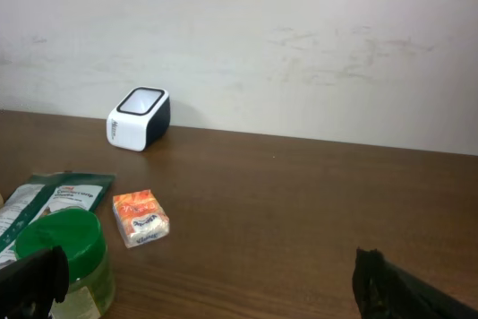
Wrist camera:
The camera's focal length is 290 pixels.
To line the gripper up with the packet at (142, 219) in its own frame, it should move 71 mm to the left and 131 mm down.
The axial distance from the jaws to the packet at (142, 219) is 207 mm.
